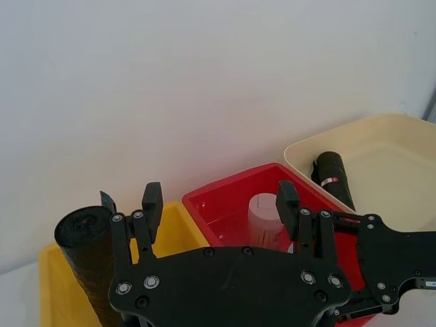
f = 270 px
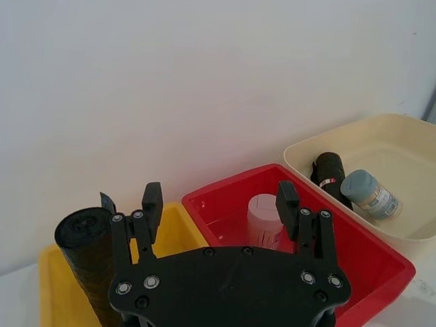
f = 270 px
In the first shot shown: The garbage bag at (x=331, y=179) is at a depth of 493 millimeters.
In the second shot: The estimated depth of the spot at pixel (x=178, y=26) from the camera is 337 millimeters.
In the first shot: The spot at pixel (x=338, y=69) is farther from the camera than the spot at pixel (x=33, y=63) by 251 millimeters.
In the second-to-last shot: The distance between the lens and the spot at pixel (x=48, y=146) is 326 millimeters.
